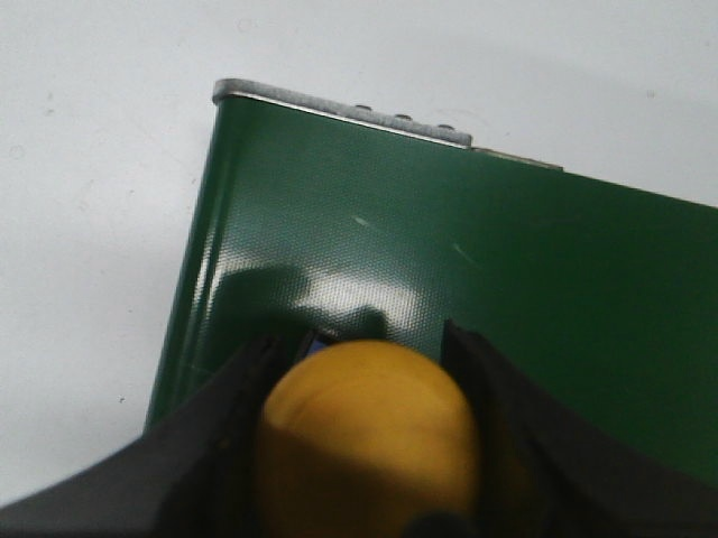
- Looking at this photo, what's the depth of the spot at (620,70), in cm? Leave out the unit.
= 26.7
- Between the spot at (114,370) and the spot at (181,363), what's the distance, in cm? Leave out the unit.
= 7.7
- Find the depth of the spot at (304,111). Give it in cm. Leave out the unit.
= 16.6
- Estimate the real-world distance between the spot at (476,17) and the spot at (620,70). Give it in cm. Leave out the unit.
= 7.5
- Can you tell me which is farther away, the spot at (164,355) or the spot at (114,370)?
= spot at (114,370)
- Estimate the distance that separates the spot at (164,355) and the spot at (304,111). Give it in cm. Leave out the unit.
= 8.3
